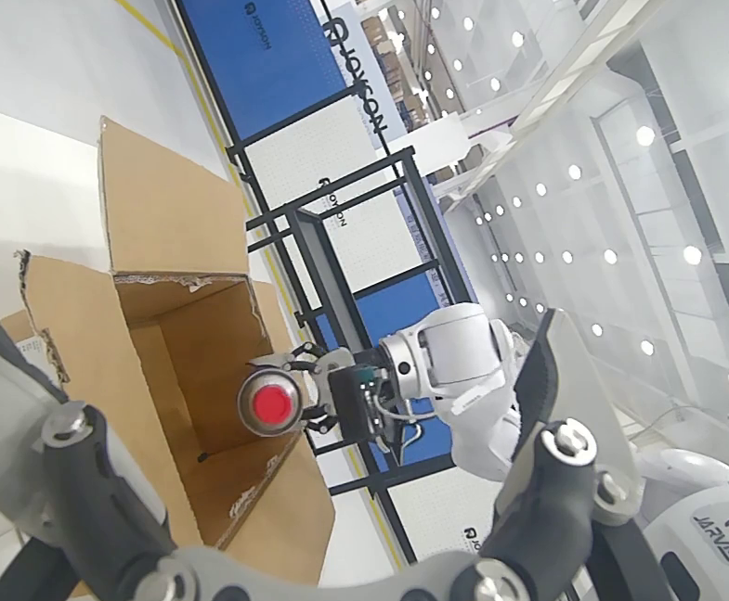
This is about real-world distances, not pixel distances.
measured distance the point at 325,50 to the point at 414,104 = 2.8 m
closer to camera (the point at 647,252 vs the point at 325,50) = The point at 325,50
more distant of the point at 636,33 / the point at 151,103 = The point at 636,33
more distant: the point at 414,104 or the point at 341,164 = The point at 414,104
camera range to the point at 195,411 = 0.6 m
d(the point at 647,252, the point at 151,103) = 5.2 m
